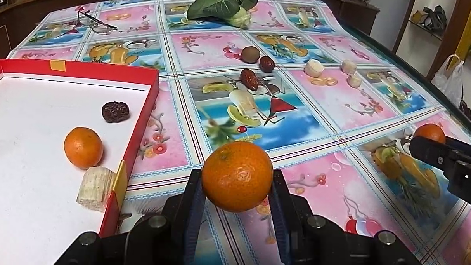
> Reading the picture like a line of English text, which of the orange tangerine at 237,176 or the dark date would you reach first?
the dark date
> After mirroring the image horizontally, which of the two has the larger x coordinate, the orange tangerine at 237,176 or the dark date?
the dark date
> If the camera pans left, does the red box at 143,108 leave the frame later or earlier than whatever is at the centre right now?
later
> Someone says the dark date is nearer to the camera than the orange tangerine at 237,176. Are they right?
no
